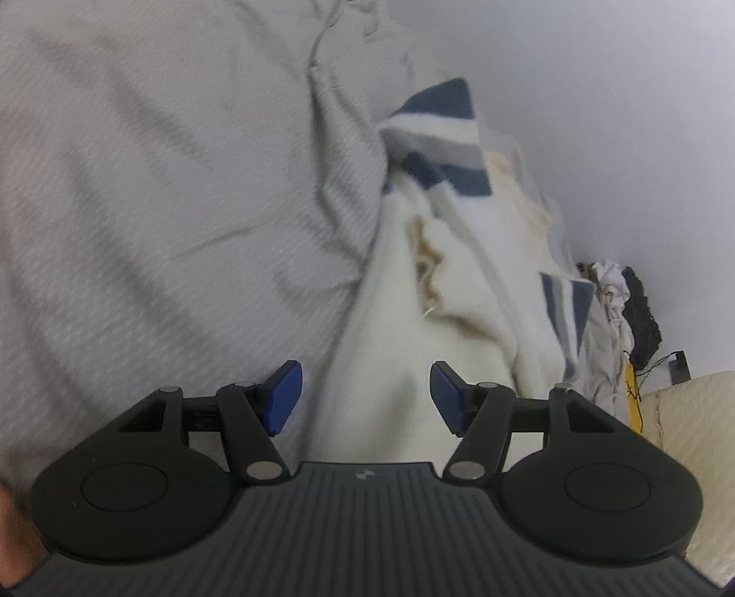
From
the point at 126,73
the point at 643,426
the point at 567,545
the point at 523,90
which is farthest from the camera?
the point at 523,90

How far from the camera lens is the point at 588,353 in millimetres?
625

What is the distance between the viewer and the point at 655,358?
3.309 ft

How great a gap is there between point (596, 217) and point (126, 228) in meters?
1.338

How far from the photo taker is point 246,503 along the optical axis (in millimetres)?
51

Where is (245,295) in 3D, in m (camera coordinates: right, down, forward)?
(-0.060, 0.000, 0.167)

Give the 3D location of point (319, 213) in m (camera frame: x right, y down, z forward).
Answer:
(-0.031, -0.056, 0.229)

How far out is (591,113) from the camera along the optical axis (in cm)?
82.3

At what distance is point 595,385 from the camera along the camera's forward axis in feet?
1.980

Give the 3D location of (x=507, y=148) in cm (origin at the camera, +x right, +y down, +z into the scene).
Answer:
(30.4, -31.3, 64.0)

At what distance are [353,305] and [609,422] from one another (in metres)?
0.155

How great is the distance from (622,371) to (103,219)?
93.1 centimetres

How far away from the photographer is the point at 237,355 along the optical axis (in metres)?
0.147

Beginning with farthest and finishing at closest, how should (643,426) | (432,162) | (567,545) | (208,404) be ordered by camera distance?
(643,426)
(432,162)
(208,404)
(567,545)

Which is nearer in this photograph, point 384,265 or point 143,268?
point 143,268

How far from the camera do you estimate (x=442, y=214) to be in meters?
0.273

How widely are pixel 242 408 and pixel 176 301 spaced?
0.076 meters

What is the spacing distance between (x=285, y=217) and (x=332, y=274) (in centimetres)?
4.9

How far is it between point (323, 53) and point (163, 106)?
0.648ft

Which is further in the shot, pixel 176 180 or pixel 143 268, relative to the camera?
pixel 176 180

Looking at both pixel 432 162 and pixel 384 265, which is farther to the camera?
pixel 432 162

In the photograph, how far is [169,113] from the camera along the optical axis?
0.169 m

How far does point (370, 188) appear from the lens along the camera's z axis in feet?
0.805
